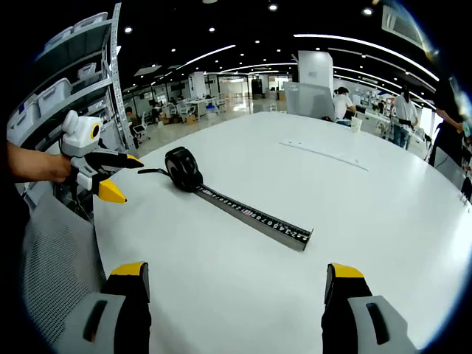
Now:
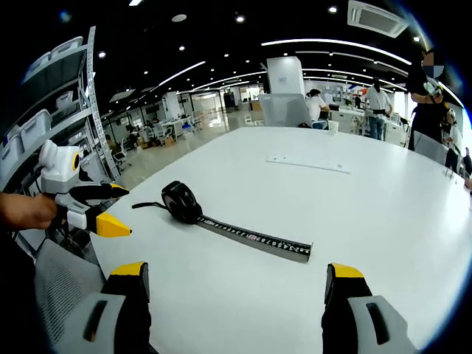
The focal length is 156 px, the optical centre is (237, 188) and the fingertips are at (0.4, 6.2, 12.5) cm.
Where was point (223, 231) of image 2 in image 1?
[220, 202]
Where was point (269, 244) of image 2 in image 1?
[264, 223]
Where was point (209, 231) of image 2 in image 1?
[206, 201]
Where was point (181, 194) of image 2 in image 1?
[182, 159]
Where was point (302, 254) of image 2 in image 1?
[298, 240]
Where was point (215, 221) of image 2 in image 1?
[213, 192]
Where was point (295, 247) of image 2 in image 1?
[292, 231]
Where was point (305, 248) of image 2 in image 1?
[303, 234]
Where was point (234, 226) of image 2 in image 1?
[231, 199]
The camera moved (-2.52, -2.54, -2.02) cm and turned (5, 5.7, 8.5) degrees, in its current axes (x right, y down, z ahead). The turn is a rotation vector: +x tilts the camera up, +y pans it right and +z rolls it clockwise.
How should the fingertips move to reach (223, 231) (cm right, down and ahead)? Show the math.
Match in image 1: (220, 202)
Lens distortion: small
Corrected for the turn = (220, 202) rotated by (-5, -5.7, -8.5) degrees = (207, 220)
Disparity in x = 207 - 223 = -16 px
Pixels from centre = 207 - 237 = -30 px
Depth = (focal length × move right - pixels from centre × move ahead) / disparity = (156 × (-2.52) - (-30) × (-2.02)) / (-16) = (-393.12 - 60.6) / (-16) = -453.72 / (-16) = 28.4 cm
Right of the camera = (x - centre x) × depth / focal length = (223 - 237) × 28.4 / 156 = -2.5 cm
Down from the camera = (y - centre y) × depth / focal length = (231 - 188) × 28.4 / 156 = 7.8 cm
From the fingertips = (right, down, depth) - fingertips = (-2.5, 7.8, 28.4) - (0.4, 6.2, 12.5) = (-2.9, 1.6, 15.9) cm
Would the fingertips close on that exact spot? no
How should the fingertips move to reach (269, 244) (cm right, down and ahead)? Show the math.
Match in image 1: (264, 223)
Lens distortion: too large to triangulate
Depth by eye ≈ 23.5 cm
Right of the camera ≈ 5.1 cm
Down from the camera ≈ 8.9 cm
From the fingertips = (right, down, depth) - fingertips = (5.1, 8.9, 23.5) - (0.4, 6.2, 12.5) = (4.7, 2.7, 11.0) cm
Would the fingertips close on that exact spot? no
